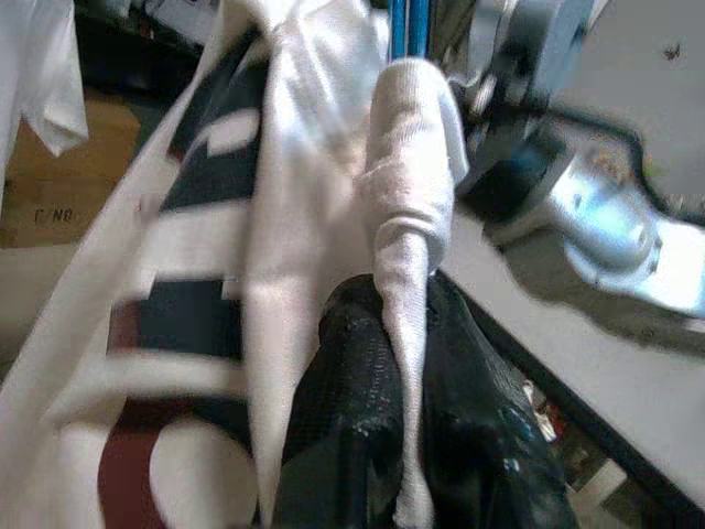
> What's the depth to the spot at x=519, y=187?
About 8.2 inches.
> What's the depth to the shirt at x=408, y=165?
About 3.0 inches.
> What's the depth to the spot at x=36, y=22?
About 21.2 inches.
> What's the depth to the spot at x=380, y=353?
About 2.5 inches.
> What's the depth to the spot at x=348, y=164?
About 4.6 inches.
> What's the depth to the spot at x=578, y=260?
About 8.7 inches.
> What's the camera's distance to the spot at x=447, y=388?
About 2.4 inches.
